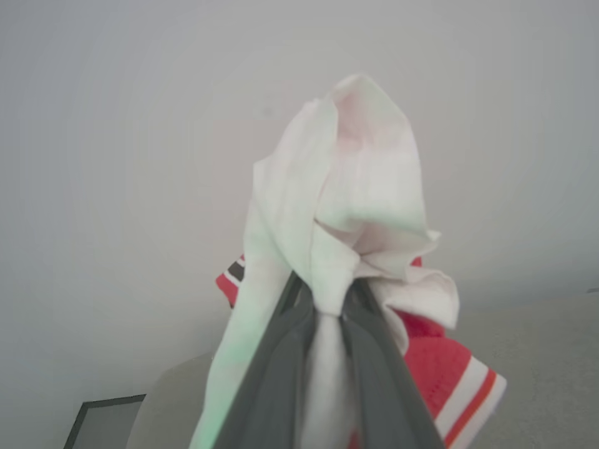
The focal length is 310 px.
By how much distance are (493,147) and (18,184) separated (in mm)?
655

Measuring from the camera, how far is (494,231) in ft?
1.734

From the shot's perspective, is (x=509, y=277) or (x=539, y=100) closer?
(x=539, y=100)

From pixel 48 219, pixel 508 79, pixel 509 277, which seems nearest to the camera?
pixel 508 79

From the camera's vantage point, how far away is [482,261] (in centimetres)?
57.5

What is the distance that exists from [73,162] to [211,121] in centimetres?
18.6

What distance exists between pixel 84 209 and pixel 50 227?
0.203 ft

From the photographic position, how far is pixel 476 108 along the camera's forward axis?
37.9cm

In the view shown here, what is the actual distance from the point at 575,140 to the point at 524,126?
11.0 centimetres

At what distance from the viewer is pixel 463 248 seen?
54.7cm

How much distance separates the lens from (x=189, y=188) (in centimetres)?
42.9

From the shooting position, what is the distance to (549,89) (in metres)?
0.367

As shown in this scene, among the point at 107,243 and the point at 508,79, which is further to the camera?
the point at 107,243

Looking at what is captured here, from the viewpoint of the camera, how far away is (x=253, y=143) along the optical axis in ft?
1.273

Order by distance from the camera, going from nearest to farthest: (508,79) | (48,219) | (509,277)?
(508,79) < (48,219) < (509,277)

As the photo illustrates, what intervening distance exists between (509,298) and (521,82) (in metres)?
0.507

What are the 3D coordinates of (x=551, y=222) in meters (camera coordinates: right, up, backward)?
(0.478, 0.002, -0.528)

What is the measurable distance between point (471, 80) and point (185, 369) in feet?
1.903

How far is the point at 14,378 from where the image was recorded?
616mm

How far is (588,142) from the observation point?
42.6 centimetres

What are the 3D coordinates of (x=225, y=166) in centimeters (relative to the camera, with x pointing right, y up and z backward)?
(-9.7, 7.6, -41.0)

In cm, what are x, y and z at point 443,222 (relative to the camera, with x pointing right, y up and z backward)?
(24.6, 0.3, -50.1)

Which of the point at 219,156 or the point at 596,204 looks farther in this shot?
the point at 596,204
